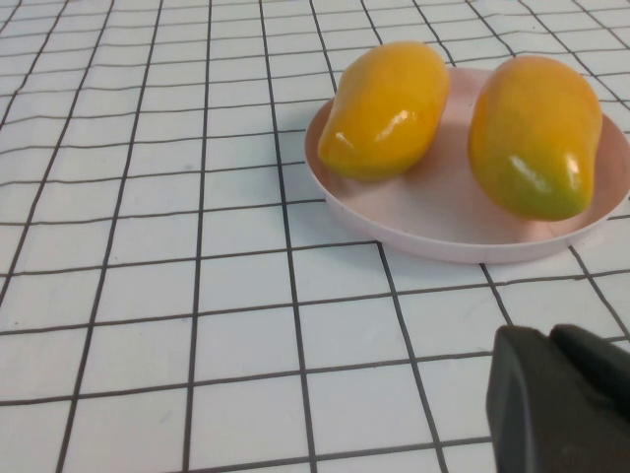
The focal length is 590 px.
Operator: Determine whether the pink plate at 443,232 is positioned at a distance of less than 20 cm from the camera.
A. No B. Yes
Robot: A
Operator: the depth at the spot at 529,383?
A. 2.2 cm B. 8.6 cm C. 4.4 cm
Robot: B
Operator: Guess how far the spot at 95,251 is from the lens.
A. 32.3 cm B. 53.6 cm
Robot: A
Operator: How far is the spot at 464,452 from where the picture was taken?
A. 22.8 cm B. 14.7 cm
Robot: A
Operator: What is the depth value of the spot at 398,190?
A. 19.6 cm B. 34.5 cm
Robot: B
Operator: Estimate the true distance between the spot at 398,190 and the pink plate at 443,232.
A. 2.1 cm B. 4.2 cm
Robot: B
